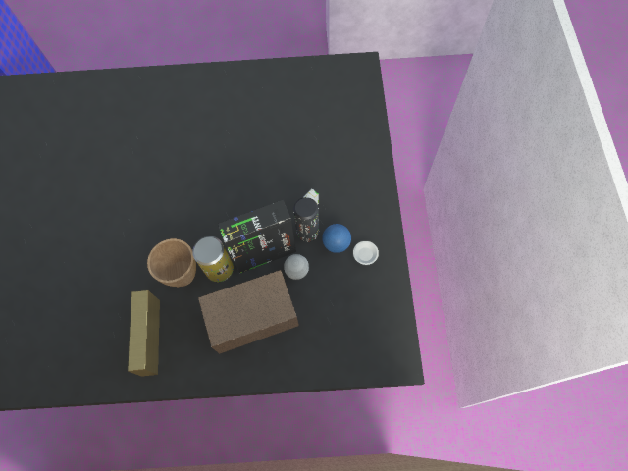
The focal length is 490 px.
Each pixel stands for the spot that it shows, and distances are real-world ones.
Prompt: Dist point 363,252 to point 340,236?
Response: Approx. 3.3 inches

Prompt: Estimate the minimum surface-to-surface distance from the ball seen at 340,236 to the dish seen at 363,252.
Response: Approx. 0.6 inches

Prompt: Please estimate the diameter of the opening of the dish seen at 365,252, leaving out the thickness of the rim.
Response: Approx. 2.0 inches

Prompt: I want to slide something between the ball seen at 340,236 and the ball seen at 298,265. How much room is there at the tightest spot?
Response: Approx. 2.1 inches

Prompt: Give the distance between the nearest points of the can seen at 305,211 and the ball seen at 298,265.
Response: Approx. 1.8 inches

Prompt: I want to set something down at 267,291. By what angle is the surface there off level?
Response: Approx. 0°

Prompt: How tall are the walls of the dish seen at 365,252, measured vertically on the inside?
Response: Approx. 0.4 inches

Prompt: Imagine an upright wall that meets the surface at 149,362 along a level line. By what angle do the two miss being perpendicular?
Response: Approx. 89°

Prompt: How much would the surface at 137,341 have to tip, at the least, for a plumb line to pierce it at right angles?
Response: Approx. 0°

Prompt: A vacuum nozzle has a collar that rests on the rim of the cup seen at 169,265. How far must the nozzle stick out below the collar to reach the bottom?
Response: Approx. 3.3 inches

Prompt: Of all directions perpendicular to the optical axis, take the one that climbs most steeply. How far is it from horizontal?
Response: Approx. 23°

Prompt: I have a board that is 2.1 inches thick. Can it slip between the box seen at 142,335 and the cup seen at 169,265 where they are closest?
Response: No

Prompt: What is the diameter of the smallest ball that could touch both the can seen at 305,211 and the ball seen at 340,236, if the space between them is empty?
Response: Approx. 0.6 inches

